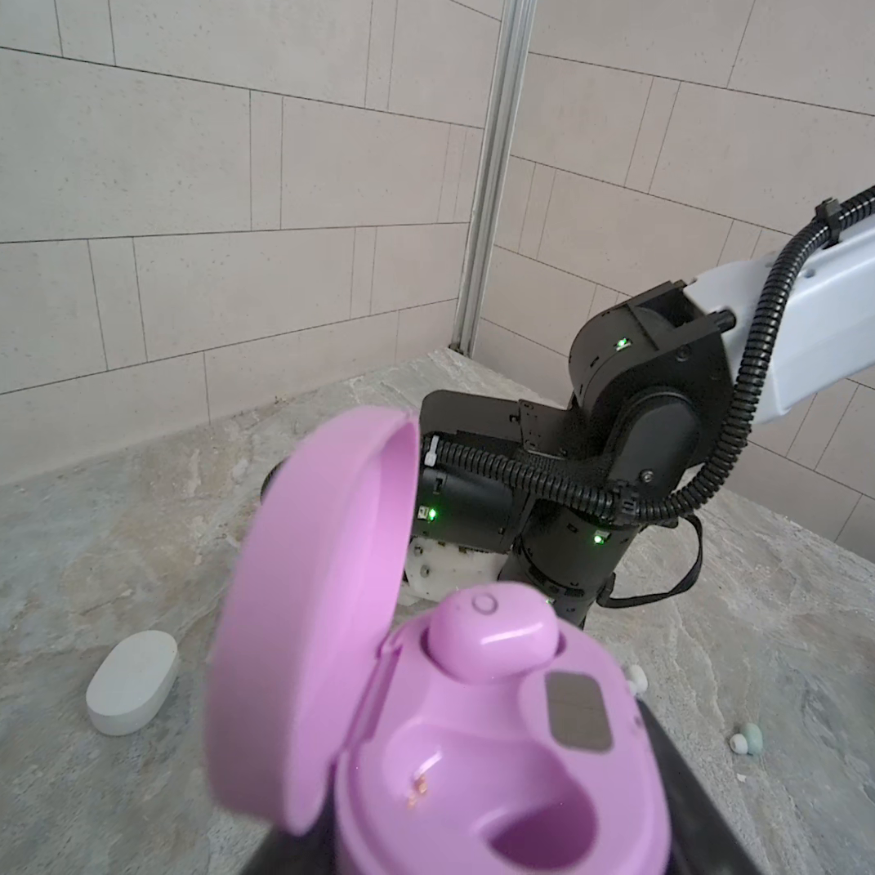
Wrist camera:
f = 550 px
- How long does the seated lilac earbud at column 467, row 645 measure from end to end?
- around 2.0 centimetres
- So how far is the seated lilac earbud at column 467, row 645 from the lilac charging case at column 467, row 726?
- around 1.1 centimetres
